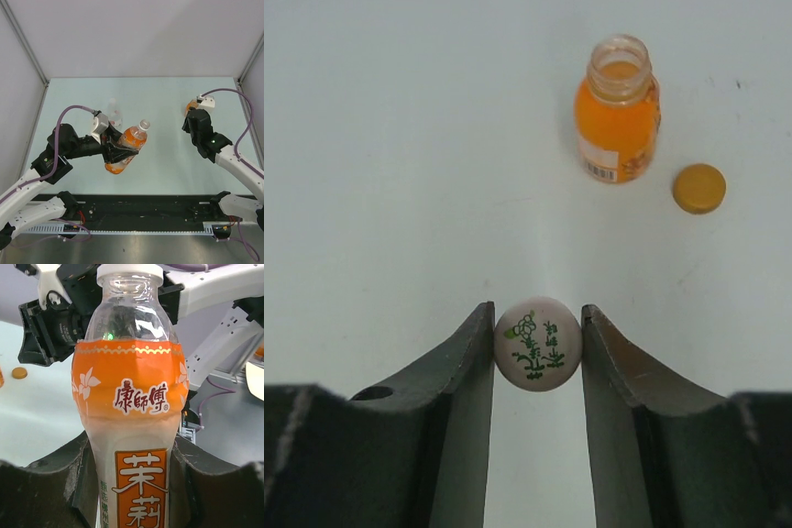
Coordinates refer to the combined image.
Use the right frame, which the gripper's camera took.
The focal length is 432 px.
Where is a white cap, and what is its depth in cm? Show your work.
Position in the image: (537, 346)
Edges: (538, 297), (538, 391)
Size in the image = 391 − 297 = 94 px
Real size ≈ 3.0 cm
Distance from the camera = focal length × real size / size in the image = 432 × 3.0 / 94 = 13.8 cm
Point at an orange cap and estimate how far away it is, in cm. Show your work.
Position in the image: (700, 186)
Edges: (672, 188), (726, 188)
Size in the image = 726 − 672 = 54 px
Real size ≈ 4.0 cm
Distance from the camera = focal length × real size / size in the image = 432 × 4.0 / 54 = 32.0 cm
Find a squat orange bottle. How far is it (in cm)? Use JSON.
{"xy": [619, 109], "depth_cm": 27.5}
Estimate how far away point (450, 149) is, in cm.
38.8
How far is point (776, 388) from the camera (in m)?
0.301
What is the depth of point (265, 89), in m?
0.440
